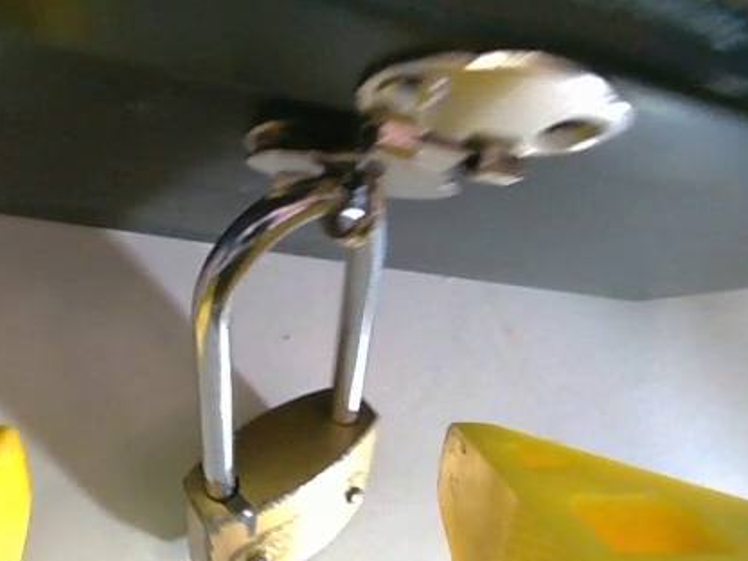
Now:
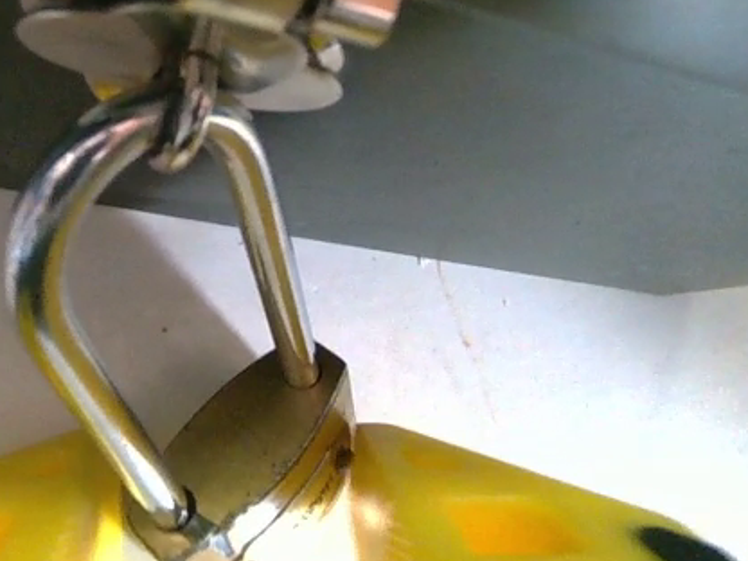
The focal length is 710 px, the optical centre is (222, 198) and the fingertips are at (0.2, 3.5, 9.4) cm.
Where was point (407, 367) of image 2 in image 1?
[466, 355]
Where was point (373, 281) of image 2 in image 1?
[430, 290]
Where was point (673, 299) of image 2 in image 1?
[644, 304]
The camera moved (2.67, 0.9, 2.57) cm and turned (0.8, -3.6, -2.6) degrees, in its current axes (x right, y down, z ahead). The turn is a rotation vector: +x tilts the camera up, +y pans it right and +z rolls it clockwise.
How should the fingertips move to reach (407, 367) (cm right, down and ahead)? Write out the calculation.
In image 1: (466, 355)
Lens distortion: small
Without the rotation = (466, 355) rotated by (-0.8, 3.6, 2.6) degrees = (510, 382)
Parallax in x = 510 - 407 = 103 px
Pixels from centre = 510 - 222 = 288 px
Depth = (focal length * move right - pixels from centre * move ahead) / parallax = (710 * 2.67 - 288 * 2.57) / 103 = (1895.7 - 740.16) / 103 = 1155.54 / 103 = 11.2 cm
Right of the camera = (x - centre x) * depth / focal length = (407 - 222) * 11.2 / 710 = 2.9 cm
Down from the camera = (y - centre y) * depth / focal length = (367 - 198) * 11.2 / 710 = 2.7 cm
Offset = (right, down, depth) - fingertips = (2.9, 2.7, 11.2) - (0.2, 3.5, 9.4) = (2.7, -0.8, 1.8) cm
Would closing now pinch that exact spot? no
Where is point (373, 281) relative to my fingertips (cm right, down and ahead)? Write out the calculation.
In image 1: (430, 290)
Lens distortion: small
Without the rotation = (430, 290) rotated by (-0.8, 3.6, 2.6) degrees = (475, 313)
Parallax in x = 475 - 373 = 102 px
Pixels from centre = 475 - 222 = 253 px
Depth = (focal length * move right - pixels from centre * move ahead) / parallax = (710 * 2.67 - 253 * 2.57) / 102 = (1895.7 - 650.21) / 102 = 1245.49 / 102 = 12.2 cm
Right of the camera = (x - centre x) * depth / focal length = (373 - 222) * 12.2 / 710 = 2.6 cm
Down from the camera = (y - centre y) * depth / focal length = (281 - 198) * 12.2 / 710 = 1.4 cm
Offset = (right, down, depth) - fingertips = (2.6, 1.4, 12.2) - (0.2, 3.5, 9.4) = (2.4, -2.1, 2.8) cm
Would closing now pinch that exact spot? no
